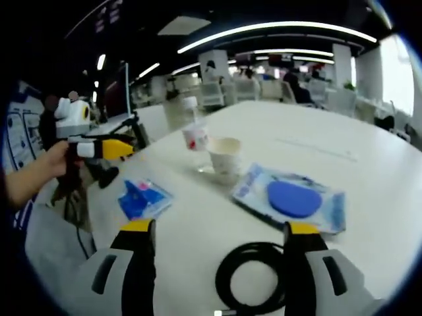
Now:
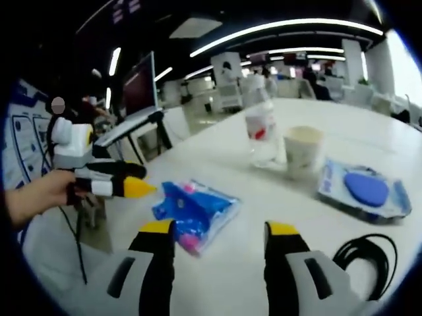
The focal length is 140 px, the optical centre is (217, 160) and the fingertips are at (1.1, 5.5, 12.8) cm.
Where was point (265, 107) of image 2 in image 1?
[196, 123]
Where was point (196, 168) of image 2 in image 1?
[153, 169]
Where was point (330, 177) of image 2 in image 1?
[250, 184]
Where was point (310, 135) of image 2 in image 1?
[230, 147]
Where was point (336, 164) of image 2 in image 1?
[264, 172]
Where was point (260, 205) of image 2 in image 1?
[187, 202]
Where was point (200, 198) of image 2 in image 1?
[147, 193]
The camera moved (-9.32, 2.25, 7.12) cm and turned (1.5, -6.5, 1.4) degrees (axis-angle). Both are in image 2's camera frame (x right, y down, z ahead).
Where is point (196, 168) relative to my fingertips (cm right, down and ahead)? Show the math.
Match in image 1: (153, 169)
Lens distortion: too large to triangulate
Estimated depth ≈ 33.7 cm
Right of the camera ≈ -5.2 cm
Down from the camera ≈ 1.8 cm
Offset = (right, down, depth) - fingertips = (-5.2, 1.8, 33.7) - (1.1, 5.5, 12.8) = (-6.3, -3.7, 20.9) cm
Is that point where the fingertips would close? no
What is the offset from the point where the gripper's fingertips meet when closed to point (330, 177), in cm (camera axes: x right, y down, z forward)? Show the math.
Match in image 1: (250, 184)
Lens distortion: too large to triangulate
Estimated depth ≈ 17.7 cm
Right of the camera ≈ 18.7 cm
Down from the camera ≈ 2.8 cm
Offset = (right, down, depth) - fingertips = (18.7, 2.8, 17.7) - (1.1, 5.5, 12.8) = (17.6, -2.7, 4.9) cm
Is that point where the fingertips would close? no
